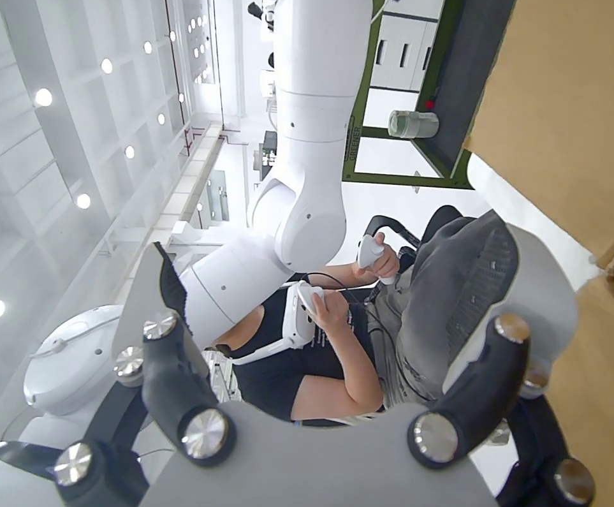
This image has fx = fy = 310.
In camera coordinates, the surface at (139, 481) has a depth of 0.07 m.
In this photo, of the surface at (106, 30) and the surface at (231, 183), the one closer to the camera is the surface at (106, 30).
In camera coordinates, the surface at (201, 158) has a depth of 6.84 m.
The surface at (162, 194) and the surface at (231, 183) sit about 1.47 m from each other.
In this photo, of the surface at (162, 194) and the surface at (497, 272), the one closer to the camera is the surface at (497, 272).
